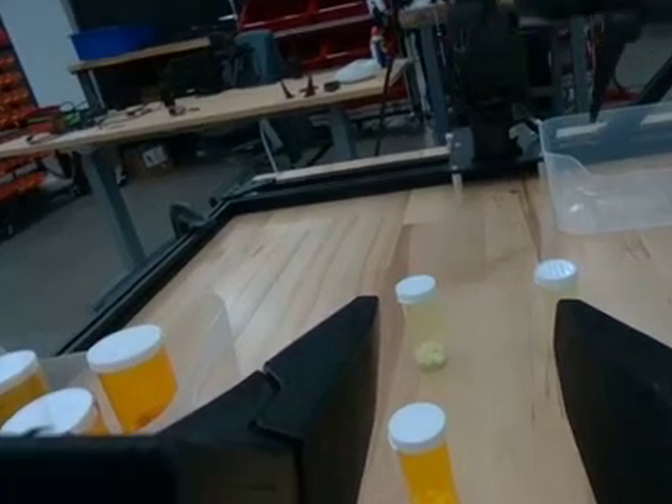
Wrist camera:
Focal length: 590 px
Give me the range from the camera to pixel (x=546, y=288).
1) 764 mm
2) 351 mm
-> 2)
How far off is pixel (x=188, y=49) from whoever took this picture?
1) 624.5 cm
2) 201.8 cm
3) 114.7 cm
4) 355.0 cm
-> 4)
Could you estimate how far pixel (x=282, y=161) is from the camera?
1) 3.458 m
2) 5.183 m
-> 1)
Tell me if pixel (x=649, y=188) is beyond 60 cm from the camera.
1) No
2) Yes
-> 1)
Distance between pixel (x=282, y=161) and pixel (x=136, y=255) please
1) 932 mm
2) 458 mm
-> 1)
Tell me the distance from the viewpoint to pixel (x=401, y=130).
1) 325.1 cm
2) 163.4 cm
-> 1)
